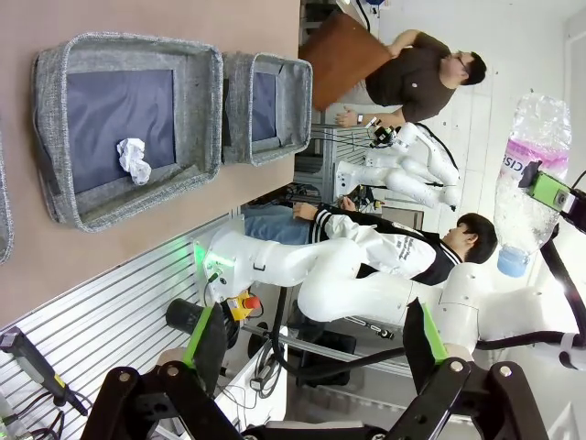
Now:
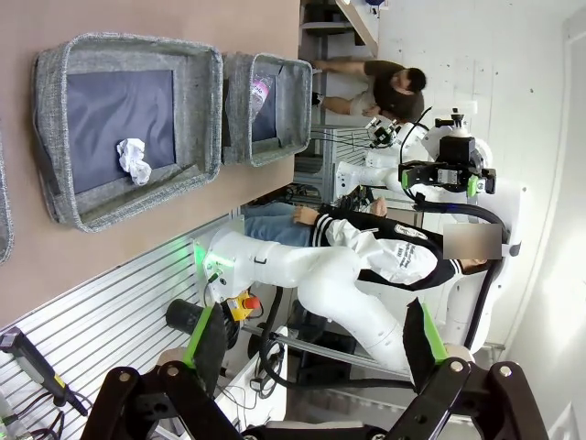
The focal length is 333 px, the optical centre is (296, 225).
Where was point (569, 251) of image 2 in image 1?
[569, 251]
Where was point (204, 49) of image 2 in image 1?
[204, 49]
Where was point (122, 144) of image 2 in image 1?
[122, 144]
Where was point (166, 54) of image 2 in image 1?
[166, 54]
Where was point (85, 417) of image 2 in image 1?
[85, 417]
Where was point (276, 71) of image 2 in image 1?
[276, 70]
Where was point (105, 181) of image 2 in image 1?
[105, 181]
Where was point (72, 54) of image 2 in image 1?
[72, 54]
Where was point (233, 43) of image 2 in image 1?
[233, 43]
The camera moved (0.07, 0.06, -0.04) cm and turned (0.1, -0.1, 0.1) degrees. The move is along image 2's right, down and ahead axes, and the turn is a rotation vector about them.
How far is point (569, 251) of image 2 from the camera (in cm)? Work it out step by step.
In image 1: (569, 251)
Lens distortion: too large to triangulate
Depth by eye ≈ 227.8 cm
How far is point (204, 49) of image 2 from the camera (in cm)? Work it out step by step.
In image 1: (204, 49)
Lens distortion: too large to triangulate
Depth by eye ≈ 44.5 cm
